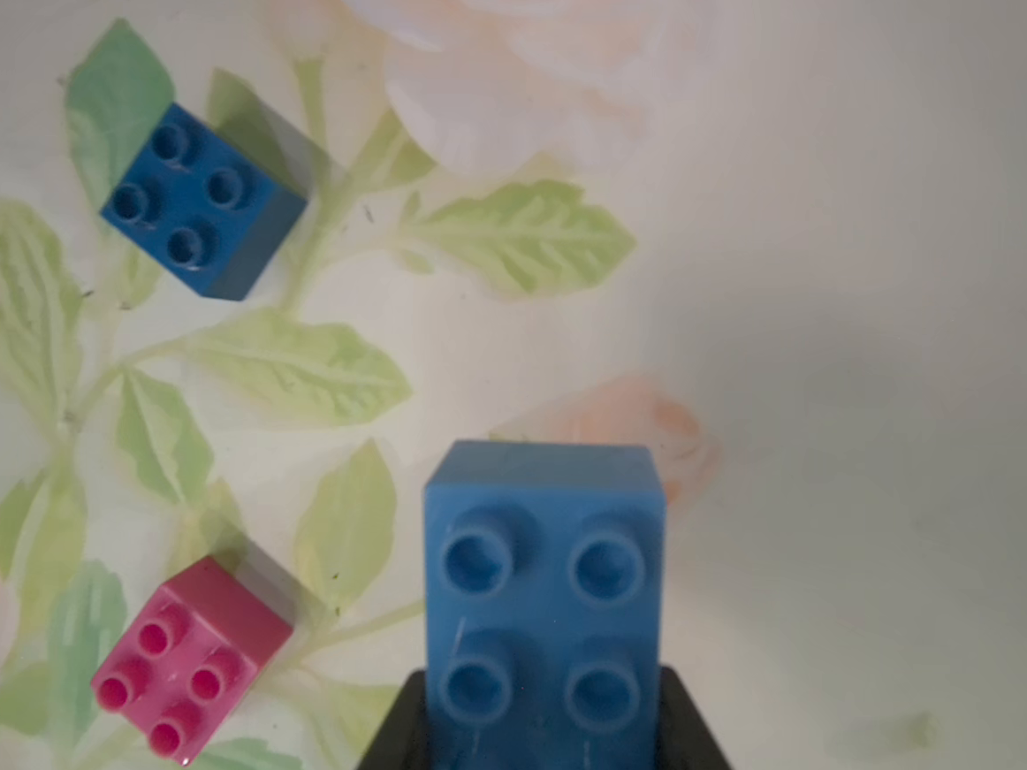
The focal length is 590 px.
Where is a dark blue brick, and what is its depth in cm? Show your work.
Location: (197, 203)
Edges: (161, 263), (242, 154)
Span in the image = sqrt((242 - 161)^2 + (263 - 154)^2) = 136 px
Physical span ≈ 3.2 cm
Distance = focal length * physical span / span in the image = 590 * 3.2 / 136 = 13.9 cm
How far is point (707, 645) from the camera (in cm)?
16.8
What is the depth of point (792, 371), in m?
0.165
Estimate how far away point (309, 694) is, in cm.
17.2
